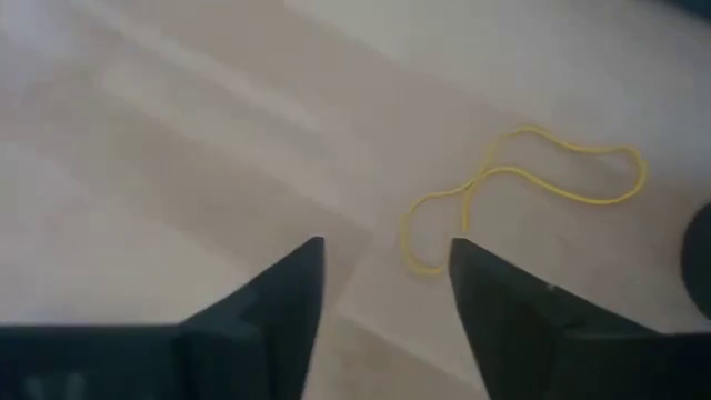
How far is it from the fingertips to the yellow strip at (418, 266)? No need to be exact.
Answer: About 0.09 metres from the yellow strip at (418, 266).
